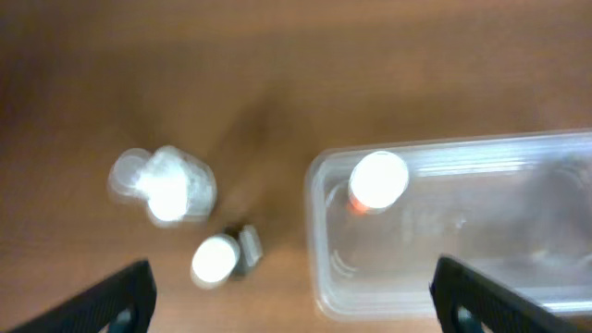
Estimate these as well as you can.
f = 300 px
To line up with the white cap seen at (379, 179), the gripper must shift right.
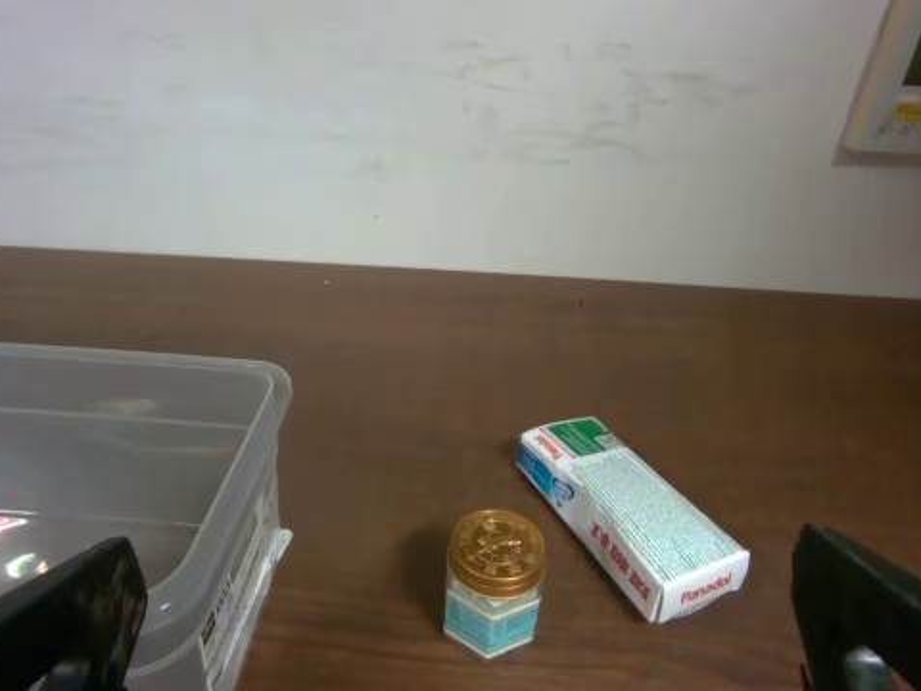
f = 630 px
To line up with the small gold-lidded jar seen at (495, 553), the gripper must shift right.
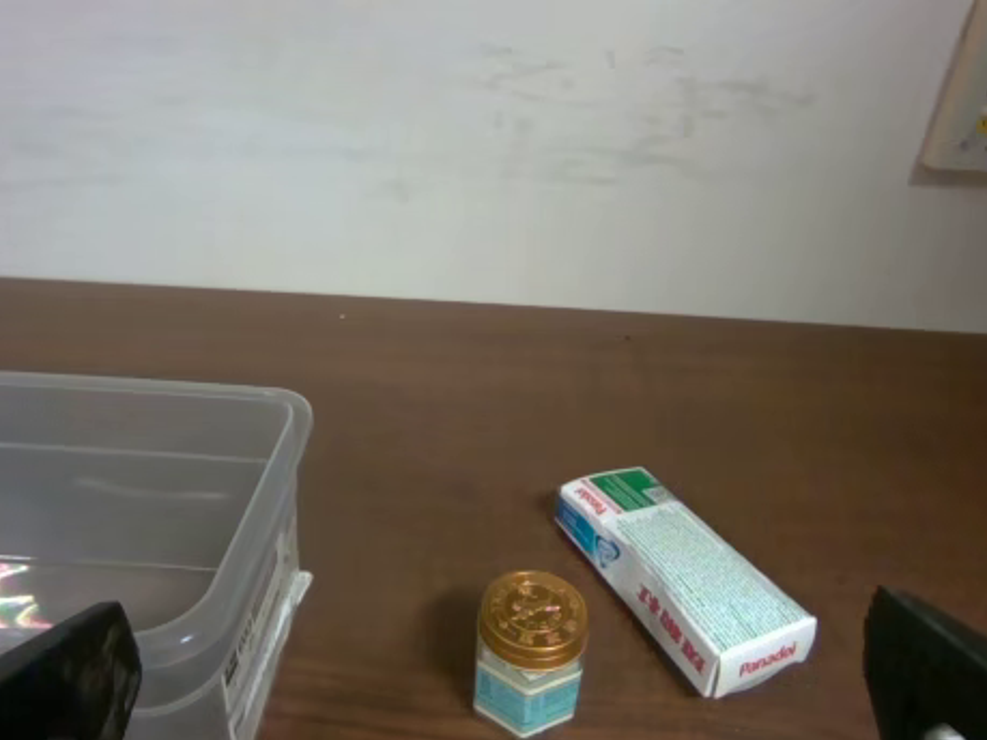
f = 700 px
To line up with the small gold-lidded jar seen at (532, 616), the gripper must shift right.
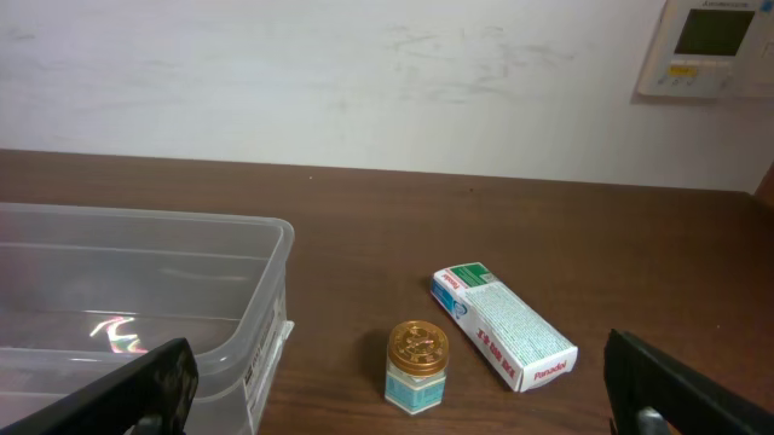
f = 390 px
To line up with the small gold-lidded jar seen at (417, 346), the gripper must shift right.
